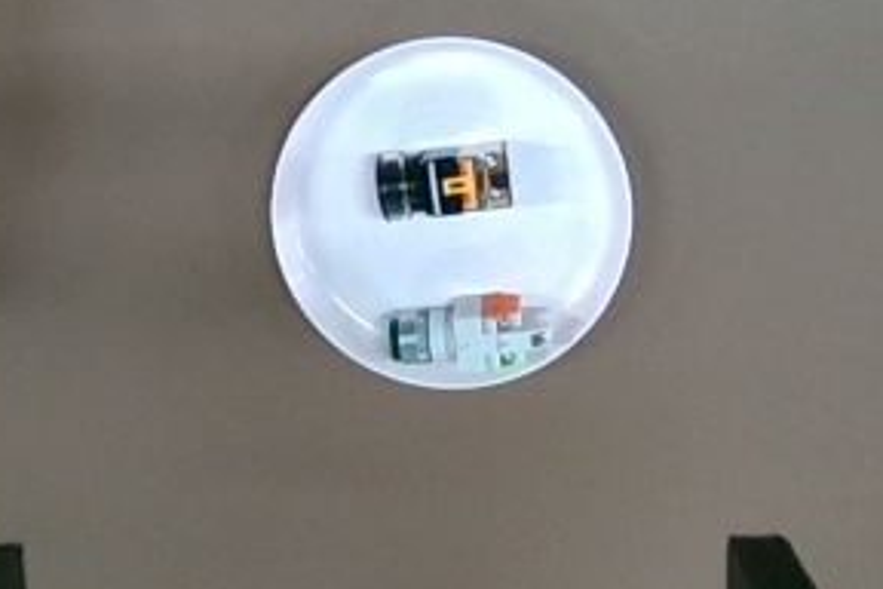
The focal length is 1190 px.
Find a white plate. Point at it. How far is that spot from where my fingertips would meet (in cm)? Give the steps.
Where the fingertips would meet: pixel (376, 562), depth ≈ 16.4 cm
White plate: pixel (553, 250), depth ≈ 61.8 cm
Ahead = object depth − fingertip depth = 61.8 − 16.4 = 45.4 cm
Right of the fingertips ≈ 6.2 cm
Down from the fingertips ≈ 0.2 cm
Total distance = √(ahead² + right² + down²) = √(45.4² + 6.2² + 0.2²) = 45.8 cm
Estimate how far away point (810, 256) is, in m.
0.61
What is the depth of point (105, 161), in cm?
63.1
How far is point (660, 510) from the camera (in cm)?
64.4
